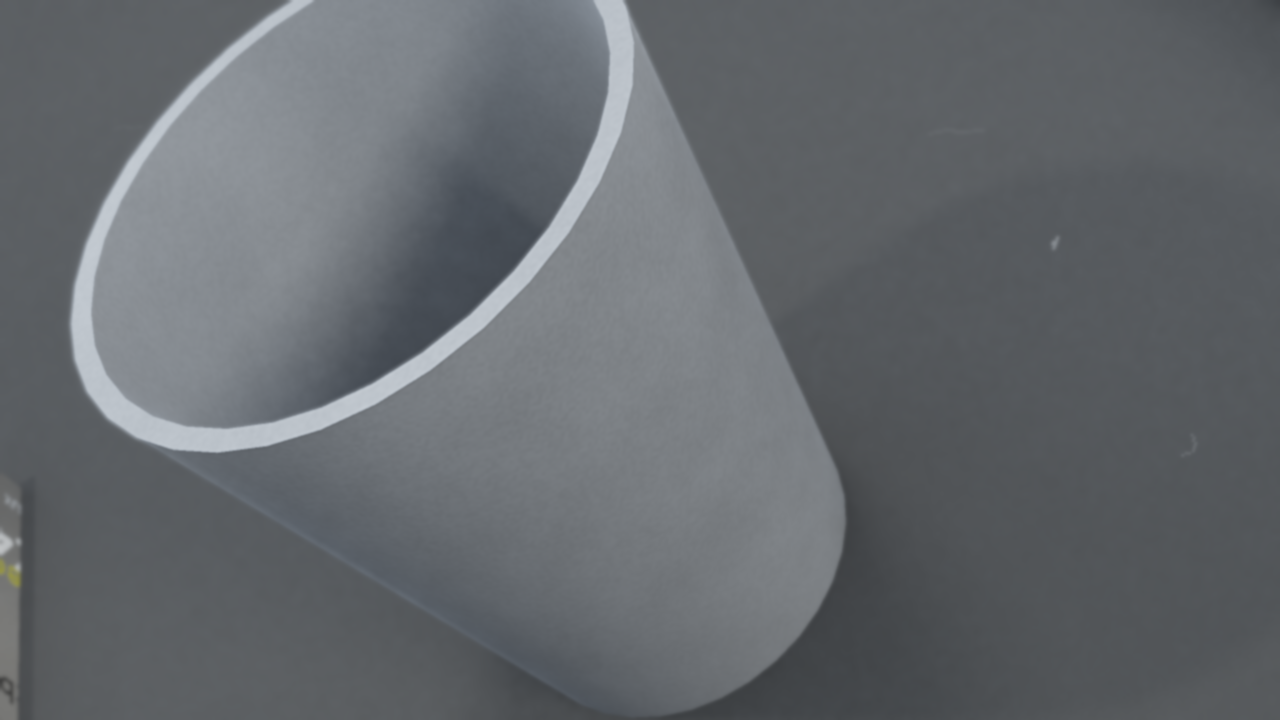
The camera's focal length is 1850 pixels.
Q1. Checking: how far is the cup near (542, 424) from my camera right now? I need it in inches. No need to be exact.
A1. That's 8 inches.

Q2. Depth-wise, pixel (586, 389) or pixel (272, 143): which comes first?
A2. Going with pixel (586, 389).

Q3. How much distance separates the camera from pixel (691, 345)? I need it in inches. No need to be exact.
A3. 9 inches or so.

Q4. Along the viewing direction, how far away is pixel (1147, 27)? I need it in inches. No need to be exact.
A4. About 12 inches from the camera.

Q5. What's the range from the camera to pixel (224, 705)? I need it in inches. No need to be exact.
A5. Its depth is about 12 inches.

